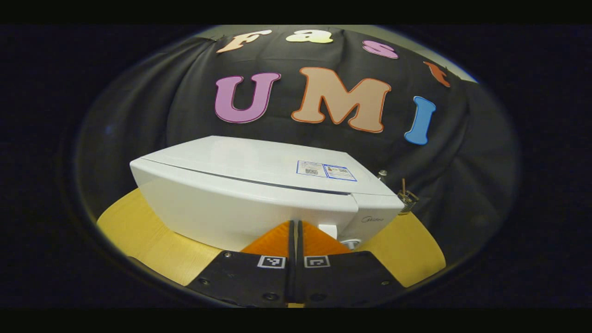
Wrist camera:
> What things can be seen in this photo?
There is a white appliance on a yellowish surface, a dark cloth with colourful letters behind it, and a black gripper with orange parts and printed markers.
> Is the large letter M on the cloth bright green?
No, the large letter M is tan or orange-brown, not green.
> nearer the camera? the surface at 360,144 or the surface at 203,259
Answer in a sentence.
In this photo, of the surface at 360,144 and the surface at 203,259, the one closer to the camera is the surface at 203,259.
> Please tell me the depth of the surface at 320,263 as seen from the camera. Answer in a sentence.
The camera sees the surface at 320,263 at a depth of 6.9 centimeters.
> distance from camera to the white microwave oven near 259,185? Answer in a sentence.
From where the picture was taken, the white microwave oven near 259,185 is about 14.4 centimeters away.
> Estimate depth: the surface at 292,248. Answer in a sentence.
The image puts the surface at 292,248 at a depth of 9.3 centimeters.
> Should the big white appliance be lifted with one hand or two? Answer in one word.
Two
